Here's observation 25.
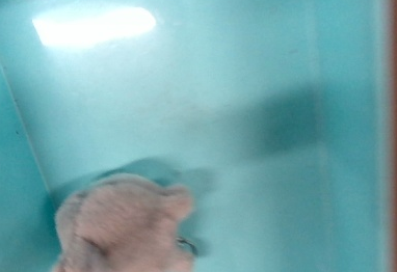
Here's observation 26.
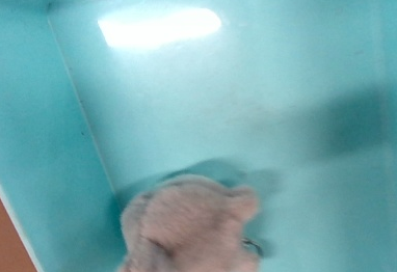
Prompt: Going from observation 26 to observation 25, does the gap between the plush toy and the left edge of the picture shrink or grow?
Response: Shrink

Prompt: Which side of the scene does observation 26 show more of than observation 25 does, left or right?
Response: Left

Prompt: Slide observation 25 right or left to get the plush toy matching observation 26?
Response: Right

